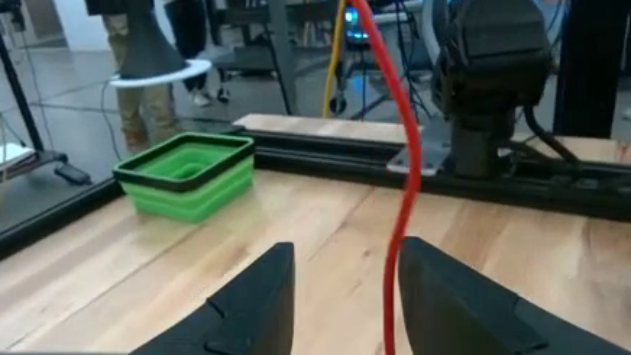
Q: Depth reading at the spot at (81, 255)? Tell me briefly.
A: 1.4 ft from the camera.
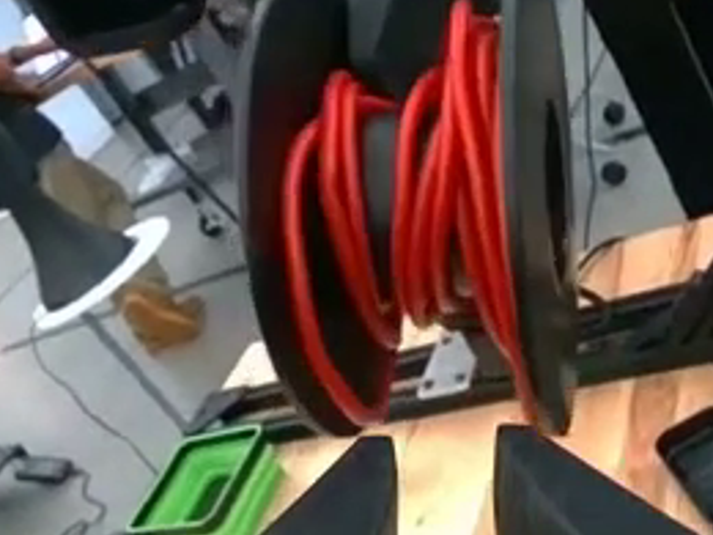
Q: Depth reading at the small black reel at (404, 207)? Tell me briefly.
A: 0.4 ft from the camera.
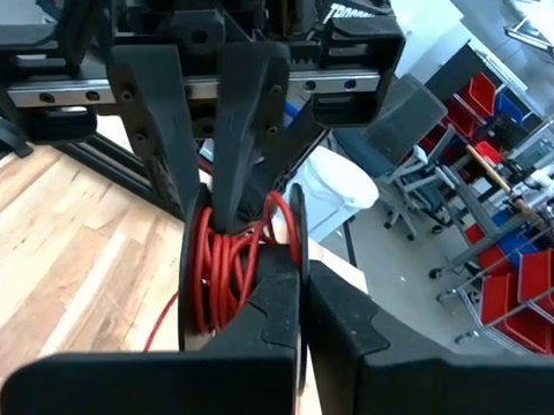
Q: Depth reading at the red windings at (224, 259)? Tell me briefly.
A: 0.4 ft from the camera.
